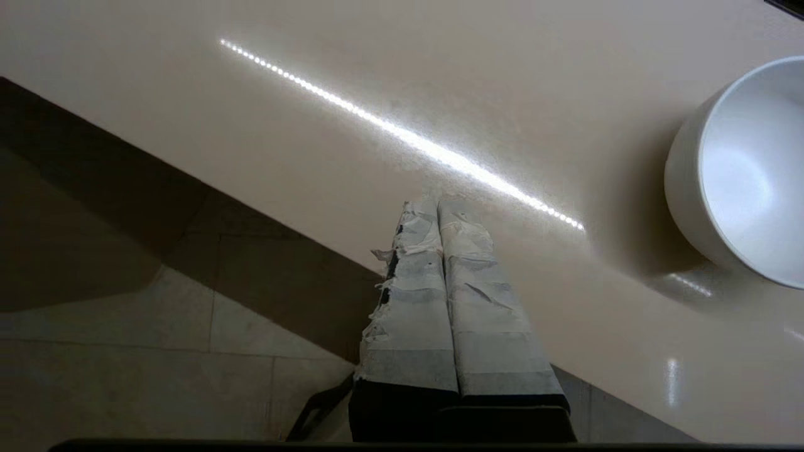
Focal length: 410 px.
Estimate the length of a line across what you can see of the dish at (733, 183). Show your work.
Physical span ~ 9.1 cm
Edge pixels: (733, 81), (733, 270)
Apparent span = 270 - 81 = 189 px
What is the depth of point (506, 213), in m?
0.25
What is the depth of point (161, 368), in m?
1.13
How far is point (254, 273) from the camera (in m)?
1.15
